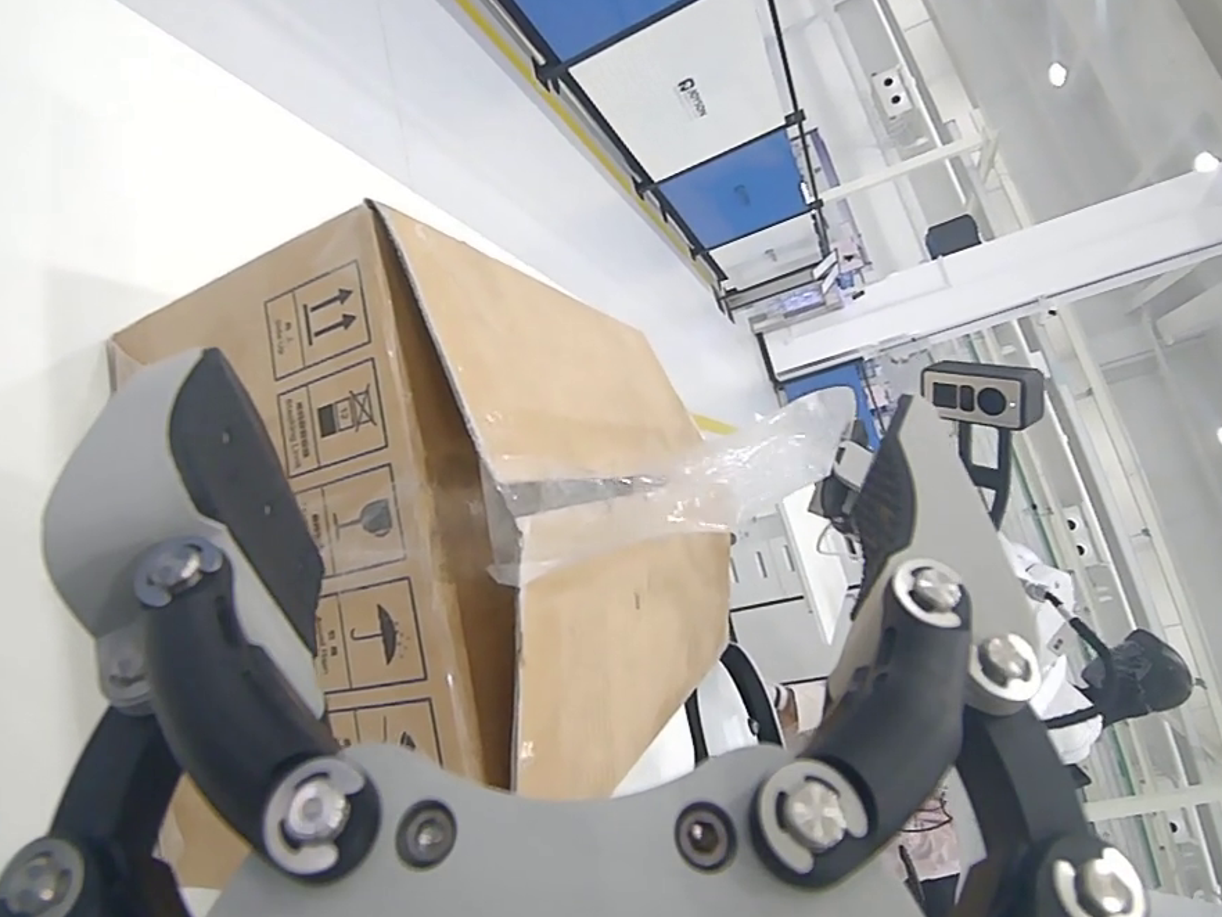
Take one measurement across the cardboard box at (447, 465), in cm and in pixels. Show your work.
True span ≈ 25.6 cm
Edge pixels: (307, 234), (629, 766)
Span in pixels = √((629 - 307)² + (766 - 234)²) = 622 px
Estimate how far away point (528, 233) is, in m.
2.54
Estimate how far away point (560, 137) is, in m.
3.24
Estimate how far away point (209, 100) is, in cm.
40.3
